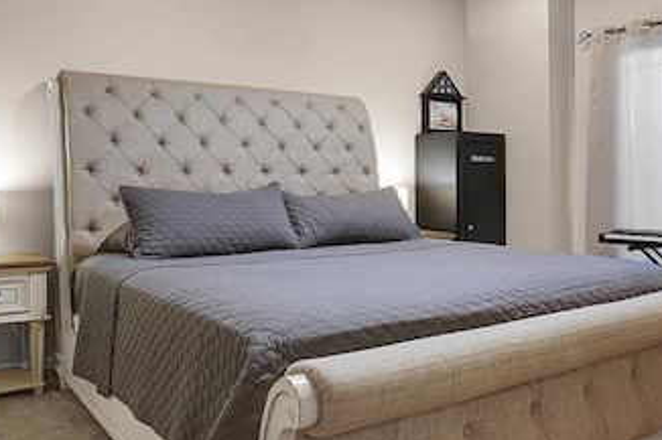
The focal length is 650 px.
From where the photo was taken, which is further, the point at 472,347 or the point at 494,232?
the point at 494,232

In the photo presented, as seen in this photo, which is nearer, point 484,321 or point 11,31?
point 484,321

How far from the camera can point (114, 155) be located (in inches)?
128

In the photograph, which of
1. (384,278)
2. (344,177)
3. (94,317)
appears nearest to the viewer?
(384,278)

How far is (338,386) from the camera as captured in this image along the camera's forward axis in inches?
49.4

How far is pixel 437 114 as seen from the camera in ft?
15.5

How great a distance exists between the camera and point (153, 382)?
6.01 ft

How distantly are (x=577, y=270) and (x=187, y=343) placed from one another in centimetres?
128

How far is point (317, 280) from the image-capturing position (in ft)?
6.68

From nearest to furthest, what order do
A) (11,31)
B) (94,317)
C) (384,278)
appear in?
1. (384,278)
2. (94,317)
3. (11,31)

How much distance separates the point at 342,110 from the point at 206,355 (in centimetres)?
273

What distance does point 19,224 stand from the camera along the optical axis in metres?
3.30

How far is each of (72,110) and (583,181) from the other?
321 centimetres

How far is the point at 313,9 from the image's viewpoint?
4.16 m

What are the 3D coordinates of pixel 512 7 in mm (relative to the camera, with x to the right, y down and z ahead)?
(1308, -1533, 4564)

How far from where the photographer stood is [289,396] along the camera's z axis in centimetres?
126

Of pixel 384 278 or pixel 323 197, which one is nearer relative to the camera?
pixel 384 278

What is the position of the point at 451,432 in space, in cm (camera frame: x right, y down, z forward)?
(28, 49, 152)

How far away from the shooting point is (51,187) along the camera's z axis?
337 cm

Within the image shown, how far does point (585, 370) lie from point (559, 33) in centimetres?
319

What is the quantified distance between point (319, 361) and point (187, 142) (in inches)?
93.7

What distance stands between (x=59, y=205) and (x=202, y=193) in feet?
2.24

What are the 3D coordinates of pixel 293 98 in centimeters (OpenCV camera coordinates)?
(-22, -73, 389)
